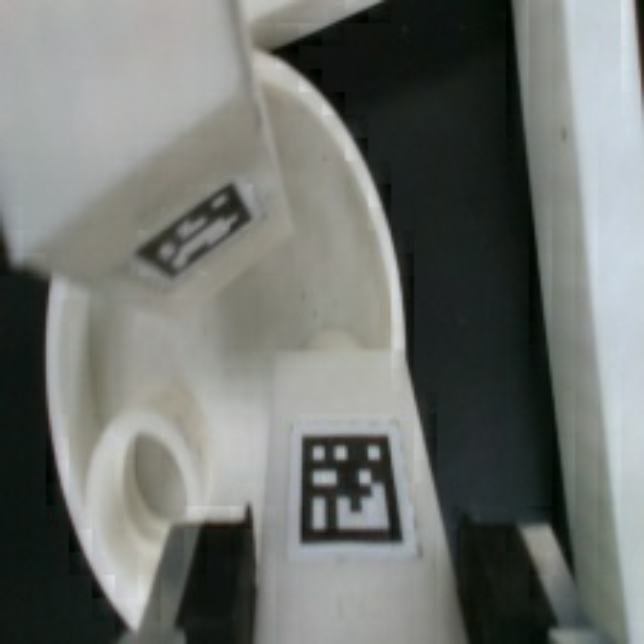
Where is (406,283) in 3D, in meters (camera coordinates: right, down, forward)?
(0.029, -0.007, 0.163)

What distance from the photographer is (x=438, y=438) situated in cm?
16.7

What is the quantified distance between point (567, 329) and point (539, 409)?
2.4cm

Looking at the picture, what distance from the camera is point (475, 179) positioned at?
0.162 metres

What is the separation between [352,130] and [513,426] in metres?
0.085

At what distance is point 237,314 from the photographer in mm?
152

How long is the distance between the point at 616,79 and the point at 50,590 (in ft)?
0.679

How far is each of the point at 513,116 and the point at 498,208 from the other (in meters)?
0.019

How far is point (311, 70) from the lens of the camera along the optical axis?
0.155 meters

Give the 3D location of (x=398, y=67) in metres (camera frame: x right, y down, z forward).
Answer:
(0.025, -0.049, 0.157)

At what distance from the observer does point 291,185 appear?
5.51 inches

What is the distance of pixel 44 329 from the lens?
0.156 metres

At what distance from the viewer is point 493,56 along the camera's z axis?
159 mm

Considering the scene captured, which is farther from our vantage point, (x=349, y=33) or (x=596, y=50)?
(x=349, y=33)

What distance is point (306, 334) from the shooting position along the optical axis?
0.151 metres

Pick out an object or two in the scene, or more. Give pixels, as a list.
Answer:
- seat (340, 265)

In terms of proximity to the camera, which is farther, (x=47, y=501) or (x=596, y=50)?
(x=47, y=501)
